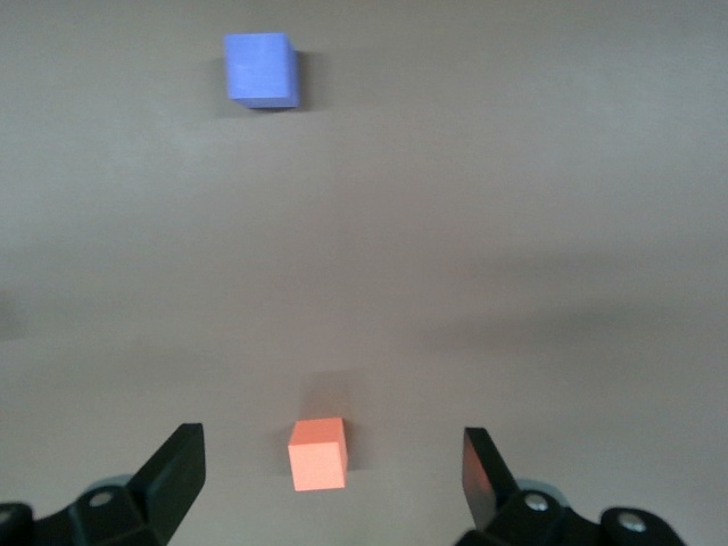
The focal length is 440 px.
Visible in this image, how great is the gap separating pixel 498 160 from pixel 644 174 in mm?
172

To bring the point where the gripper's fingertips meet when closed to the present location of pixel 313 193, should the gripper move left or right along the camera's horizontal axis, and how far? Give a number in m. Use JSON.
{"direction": "left", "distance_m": 0.052}

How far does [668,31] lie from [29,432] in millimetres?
925

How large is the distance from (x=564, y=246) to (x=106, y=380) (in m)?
0.60

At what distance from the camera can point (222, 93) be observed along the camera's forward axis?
49.6cm

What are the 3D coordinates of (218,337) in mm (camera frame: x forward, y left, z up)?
(557, 187, -79)

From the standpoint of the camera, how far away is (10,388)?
0.57 m

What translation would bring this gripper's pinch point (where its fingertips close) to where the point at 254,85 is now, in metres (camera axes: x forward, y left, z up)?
(0.276, 0.102, 0.250)

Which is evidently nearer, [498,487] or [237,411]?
[498,487]

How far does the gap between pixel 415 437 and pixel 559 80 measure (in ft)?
1.54

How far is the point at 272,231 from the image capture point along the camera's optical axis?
0.53 meters

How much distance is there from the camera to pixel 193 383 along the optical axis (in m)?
0.57

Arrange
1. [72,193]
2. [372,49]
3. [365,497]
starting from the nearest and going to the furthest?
[372,49] → [72,193] → [365,497]

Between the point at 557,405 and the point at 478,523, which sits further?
the point at 557,405

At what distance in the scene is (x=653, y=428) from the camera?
57.8 cm

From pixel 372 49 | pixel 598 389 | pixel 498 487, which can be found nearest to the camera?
pixel 498 487

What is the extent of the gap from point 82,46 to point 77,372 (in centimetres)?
39.6

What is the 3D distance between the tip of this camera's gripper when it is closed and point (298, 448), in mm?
398

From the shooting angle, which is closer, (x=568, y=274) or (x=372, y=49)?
(x=372, y=49)

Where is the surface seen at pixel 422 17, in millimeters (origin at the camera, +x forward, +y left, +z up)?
(477, -61, 281)

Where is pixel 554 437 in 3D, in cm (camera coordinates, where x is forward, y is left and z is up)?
(58.2, -25.0, -21.7)

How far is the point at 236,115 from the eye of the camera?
1.643 feet

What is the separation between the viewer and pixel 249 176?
515 mm

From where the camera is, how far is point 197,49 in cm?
48.6

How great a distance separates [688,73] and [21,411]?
919 millimetres

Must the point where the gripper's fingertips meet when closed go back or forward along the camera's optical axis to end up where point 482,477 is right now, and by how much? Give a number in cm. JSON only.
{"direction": "back", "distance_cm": 4.2}

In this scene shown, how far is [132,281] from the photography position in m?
0.54
